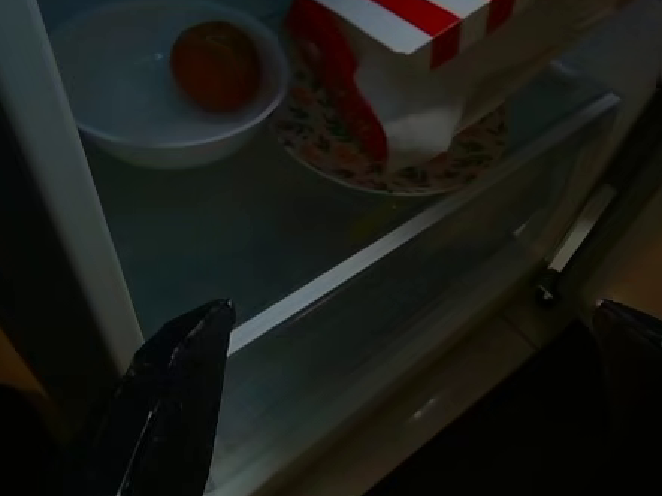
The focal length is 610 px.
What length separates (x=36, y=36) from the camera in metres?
0.14

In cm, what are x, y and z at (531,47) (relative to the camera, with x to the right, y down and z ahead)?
(13.0, -13.1, 38.2)

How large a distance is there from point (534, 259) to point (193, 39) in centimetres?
45.5

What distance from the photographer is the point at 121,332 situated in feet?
0.81

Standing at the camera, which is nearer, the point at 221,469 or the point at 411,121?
the point at 411,121

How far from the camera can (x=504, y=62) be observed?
0.38 meters

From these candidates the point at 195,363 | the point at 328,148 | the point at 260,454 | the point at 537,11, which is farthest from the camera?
the point at 260,454

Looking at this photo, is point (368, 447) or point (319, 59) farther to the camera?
point (368, 447)

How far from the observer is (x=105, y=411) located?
7.5 centimetres

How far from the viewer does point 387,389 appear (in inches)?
23.63

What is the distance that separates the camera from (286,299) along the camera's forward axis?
39.9 cm

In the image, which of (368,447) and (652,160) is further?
(368,447)

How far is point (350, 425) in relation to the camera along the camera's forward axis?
1.957 ft

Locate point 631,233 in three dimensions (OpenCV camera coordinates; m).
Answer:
(0.291, -0.014, 0.562)

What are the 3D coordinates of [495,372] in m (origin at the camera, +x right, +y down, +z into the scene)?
(0.193, 0.146, 0.694)

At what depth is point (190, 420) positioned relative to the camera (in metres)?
0.09

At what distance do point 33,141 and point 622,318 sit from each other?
14.9 centimetres

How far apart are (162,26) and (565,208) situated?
438 millimetres

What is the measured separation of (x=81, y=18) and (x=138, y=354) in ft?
1.36

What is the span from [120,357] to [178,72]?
0.25 meters

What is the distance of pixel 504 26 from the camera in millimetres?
350

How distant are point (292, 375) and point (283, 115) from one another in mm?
226

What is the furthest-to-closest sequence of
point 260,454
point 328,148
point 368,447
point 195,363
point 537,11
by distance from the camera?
1. point 368,447
2. point 260,454
3. point 328,148
4. point 537,11
5. point 195,363
